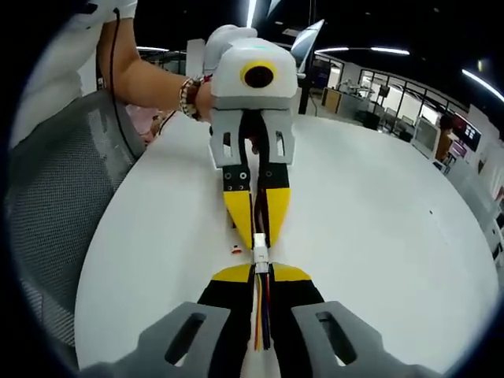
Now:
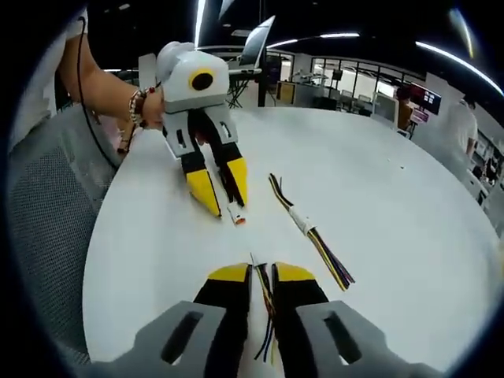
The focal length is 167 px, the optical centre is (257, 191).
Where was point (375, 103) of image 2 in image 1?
[417, 128]
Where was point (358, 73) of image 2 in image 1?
[405, 93]
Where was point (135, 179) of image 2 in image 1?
[152, 174]
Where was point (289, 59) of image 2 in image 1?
[339, 67]
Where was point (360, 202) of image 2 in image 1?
[374, 252]
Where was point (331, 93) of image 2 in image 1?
[375, 108]
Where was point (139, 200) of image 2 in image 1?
[149, 199]
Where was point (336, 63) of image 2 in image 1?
[384, 79]
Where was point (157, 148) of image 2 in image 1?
[182, 143]
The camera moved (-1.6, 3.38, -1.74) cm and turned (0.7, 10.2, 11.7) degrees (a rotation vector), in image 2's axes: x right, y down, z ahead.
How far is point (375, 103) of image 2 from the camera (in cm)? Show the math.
Same point in image 1: (417, 128)
Lens distortion: too large to triangulate
Depth by eye ≈ 156.8 cm
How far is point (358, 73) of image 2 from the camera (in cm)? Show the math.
Same point in image 1: (405, 93)
Lens distortion: too large to triangulate
Depth by eye ≈ 362.7 cm
